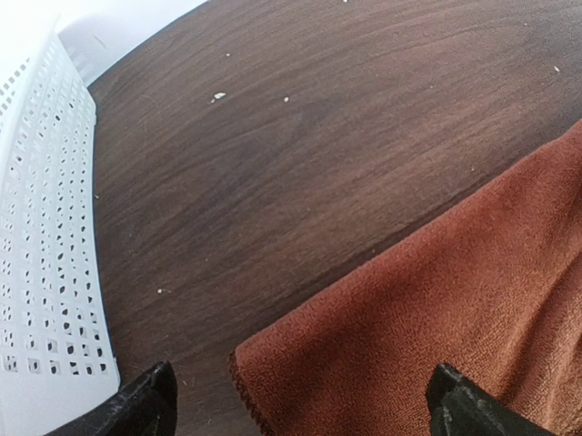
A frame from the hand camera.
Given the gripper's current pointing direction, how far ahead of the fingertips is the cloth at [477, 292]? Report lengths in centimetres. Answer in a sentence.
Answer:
The cloth is 3.3 cm ahead.
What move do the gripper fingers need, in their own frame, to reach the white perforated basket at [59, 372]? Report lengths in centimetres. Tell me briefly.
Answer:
11.2 cm to the left, 1.6 cm down and 0.0 cm back.
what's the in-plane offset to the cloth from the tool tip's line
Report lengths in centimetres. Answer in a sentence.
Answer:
Shift it 7.8 cm to the right and 1.1 cm up.
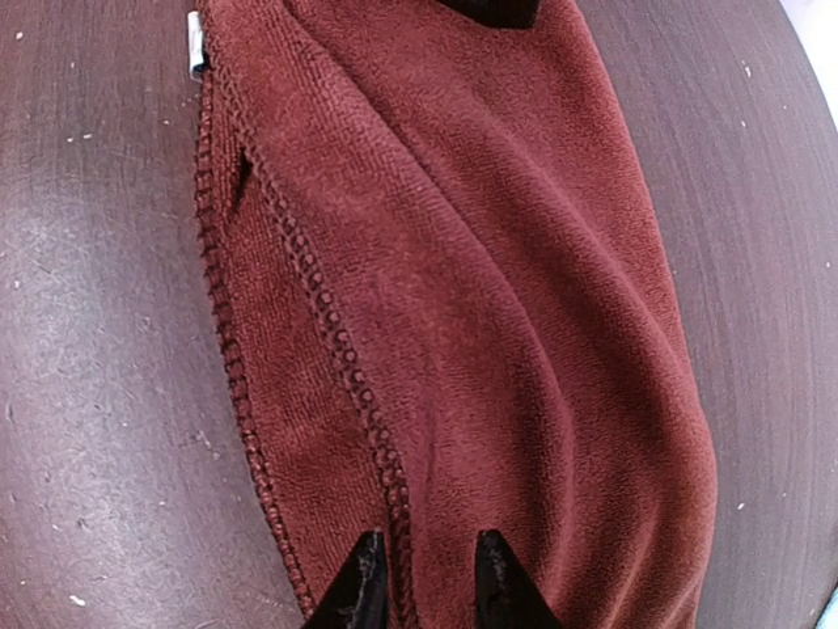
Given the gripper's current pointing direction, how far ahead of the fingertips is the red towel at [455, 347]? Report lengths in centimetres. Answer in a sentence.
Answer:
The red towel is 3.7 cm ahead.
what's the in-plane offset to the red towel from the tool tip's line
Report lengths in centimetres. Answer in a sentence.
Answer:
Shift it 0.6 cm to the right and 3.3 cm up.
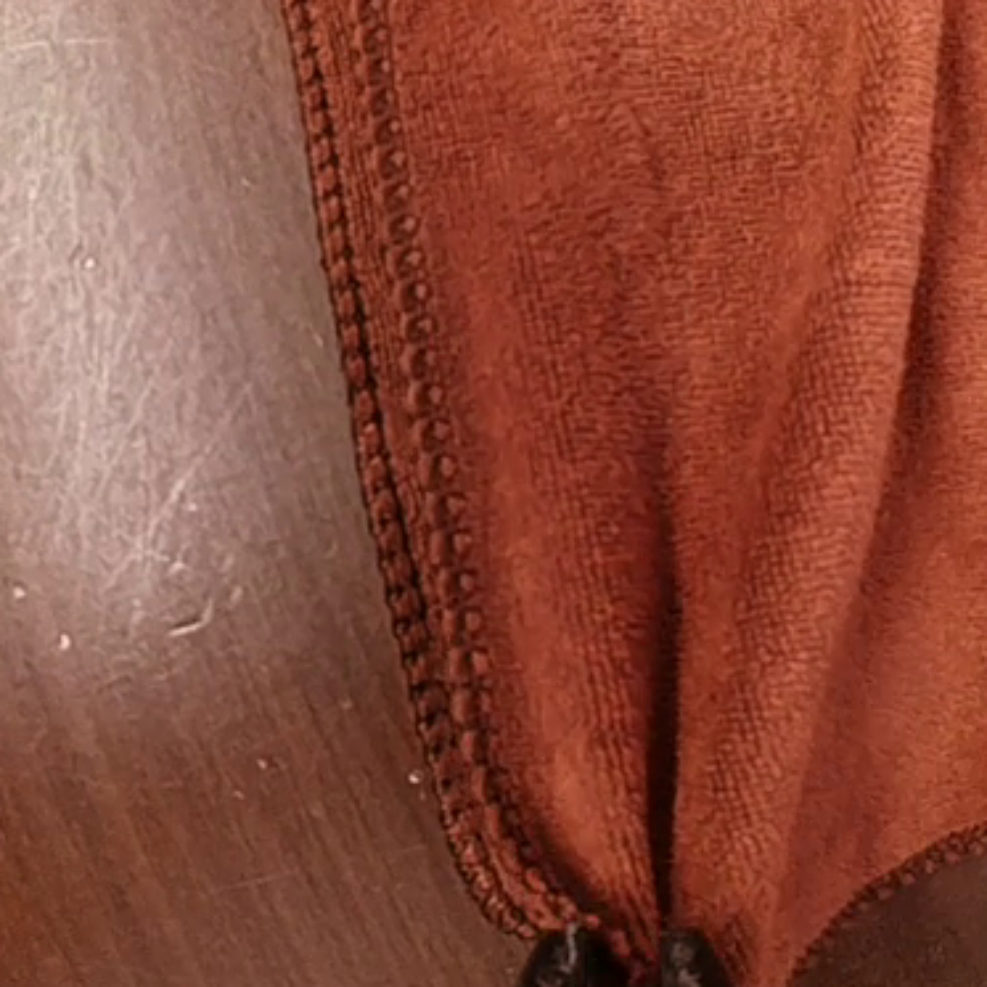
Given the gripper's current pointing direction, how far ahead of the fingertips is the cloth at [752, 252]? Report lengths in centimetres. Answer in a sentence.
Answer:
The cloth is 6.8 cm ahead.
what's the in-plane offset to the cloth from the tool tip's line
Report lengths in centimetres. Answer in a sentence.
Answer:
Shift it 1.9 cm to the right and 6.7 cm up.
